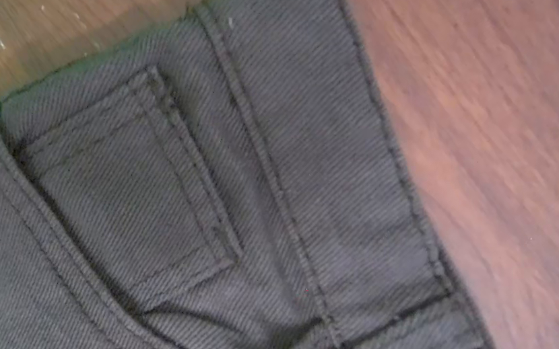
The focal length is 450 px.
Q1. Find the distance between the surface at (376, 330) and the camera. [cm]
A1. 13.8

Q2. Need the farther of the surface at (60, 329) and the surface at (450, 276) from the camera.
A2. surface at (450, 276)

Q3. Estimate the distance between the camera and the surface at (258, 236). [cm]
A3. 13.4

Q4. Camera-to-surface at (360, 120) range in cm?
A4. 13.8

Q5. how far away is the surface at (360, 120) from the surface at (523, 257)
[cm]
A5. 6.1

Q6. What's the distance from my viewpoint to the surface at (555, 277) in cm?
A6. 15.5

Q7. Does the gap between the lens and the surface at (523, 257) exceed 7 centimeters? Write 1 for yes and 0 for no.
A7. 1

